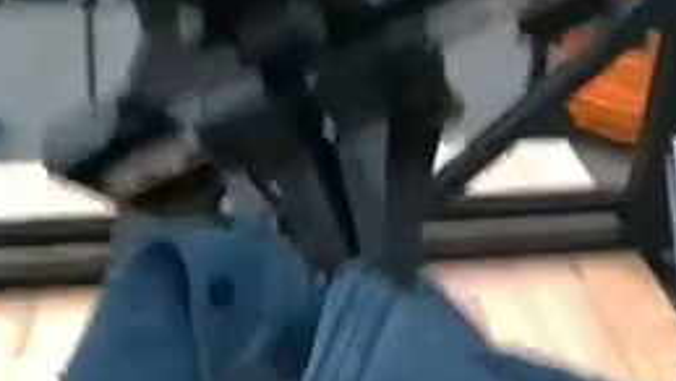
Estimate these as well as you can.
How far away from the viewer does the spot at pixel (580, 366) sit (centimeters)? Looks like 58.8 centimeters.
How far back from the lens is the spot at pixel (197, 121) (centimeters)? I'd say 25.6 centimeters.
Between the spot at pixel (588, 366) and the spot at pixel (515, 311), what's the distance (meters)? Around 0.075 meters.
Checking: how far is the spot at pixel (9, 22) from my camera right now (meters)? Around 3.527 meters.
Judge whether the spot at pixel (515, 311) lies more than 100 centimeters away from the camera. no
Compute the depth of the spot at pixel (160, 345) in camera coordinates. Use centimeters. Approximately 22.0 centimeters.
